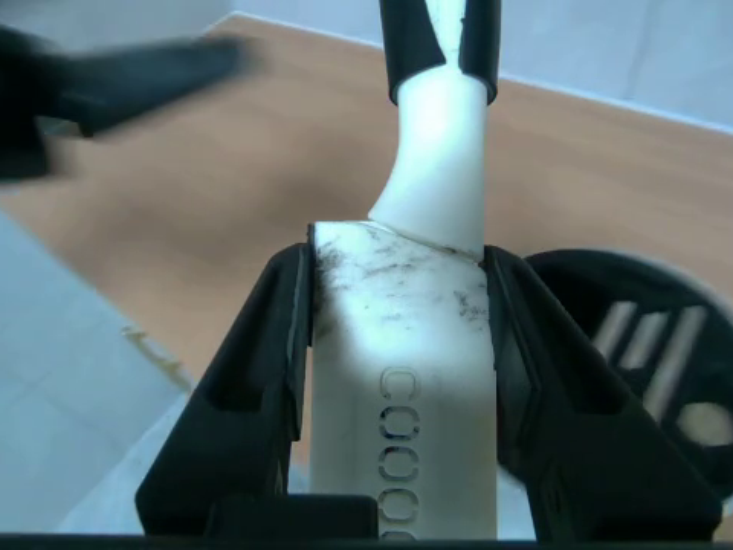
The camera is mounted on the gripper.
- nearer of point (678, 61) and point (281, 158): Point (678, 61).
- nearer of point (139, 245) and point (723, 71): Point (723, 71).
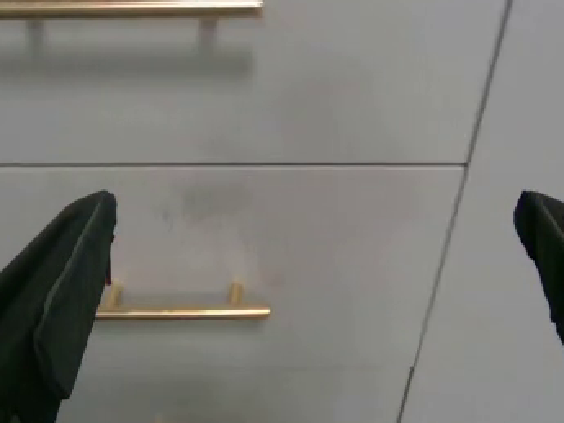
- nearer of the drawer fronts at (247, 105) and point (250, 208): The drawer fronts at (247, 105).
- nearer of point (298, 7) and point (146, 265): Point (298, 7).
